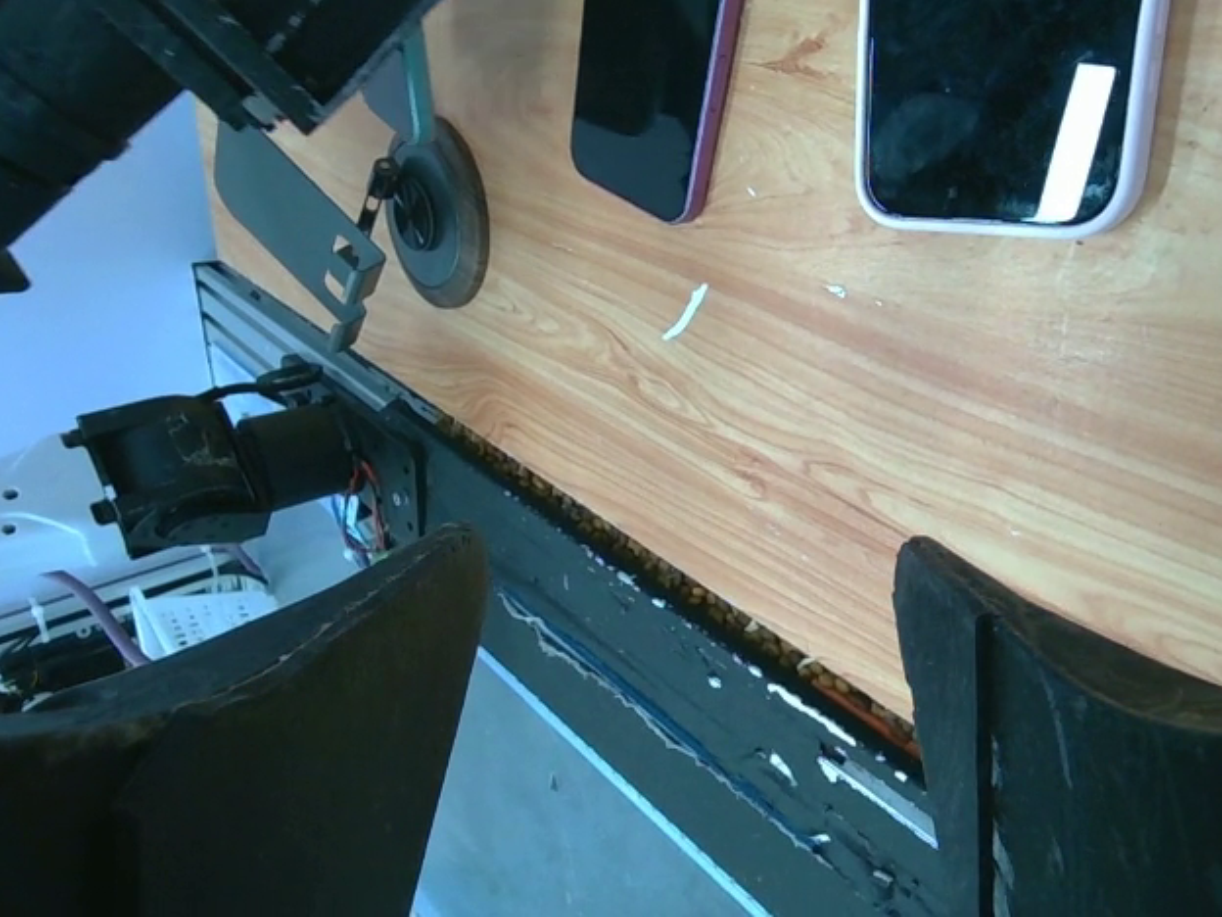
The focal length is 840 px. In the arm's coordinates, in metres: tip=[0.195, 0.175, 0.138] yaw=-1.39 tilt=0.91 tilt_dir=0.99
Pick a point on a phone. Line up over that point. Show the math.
Phone: at (1007, 83)
Spot straight below the gripper: (1006, 407)
Offset right in the picture: about -0.001 m
Offset up in the picture: about 0.084 m
Picture right, in the arm's axes = (cos(yaw), sin(yaw)) = (cos(-1.39), sin(-1.39)) = (0.180, -0.984)
Picture up, in the arm's axes = (-sin(yaw), cos(yaw)) = (0.984, 0.180)
Move = offset right * picture right + offset up * picture up = -0.001 * (0.180, -0.984) + 0.084 * (0.984, 0.180) = (0.082, 0.016) m
New position = tip + move = (0.195, 0.175) + (0.082, 0.016) = (0.277, 0.191) m
Distance to move = sqrt(0.082^2 + 0.016^2) = 0.084 m
Lined up already (within 0.02 m)? 0.084 >= 0.02, so no
